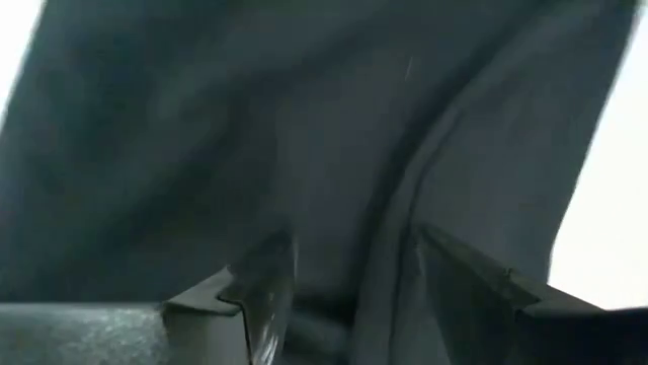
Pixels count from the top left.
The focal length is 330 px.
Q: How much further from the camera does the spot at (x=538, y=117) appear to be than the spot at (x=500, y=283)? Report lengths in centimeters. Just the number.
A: 9.3
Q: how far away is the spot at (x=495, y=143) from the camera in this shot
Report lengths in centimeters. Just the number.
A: 15.8
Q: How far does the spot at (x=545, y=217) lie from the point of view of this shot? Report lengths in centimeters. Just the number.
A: 17.1
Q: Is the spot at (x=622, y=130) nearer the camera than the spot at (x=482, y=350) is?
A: No
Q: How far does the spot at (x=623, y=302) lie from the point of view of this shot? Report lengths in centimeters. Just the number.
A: 18.3
